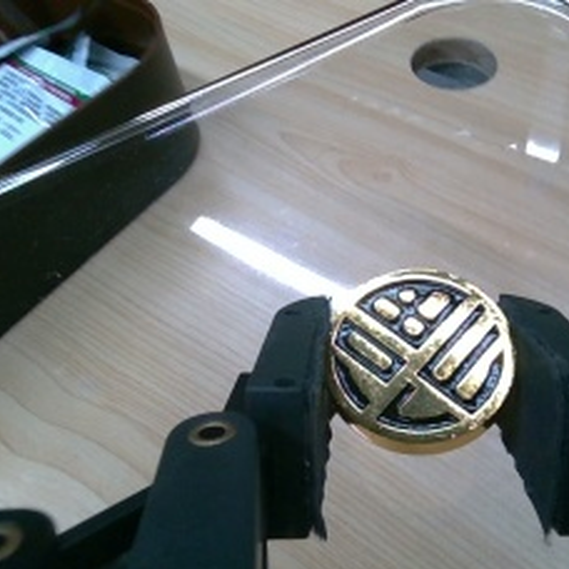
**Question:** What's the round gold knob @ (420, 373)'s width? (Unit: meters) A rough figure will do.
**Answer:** 0.03 meters

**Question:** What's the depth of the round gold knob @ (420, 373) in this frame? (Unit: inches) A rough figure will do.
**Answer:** 3 inches

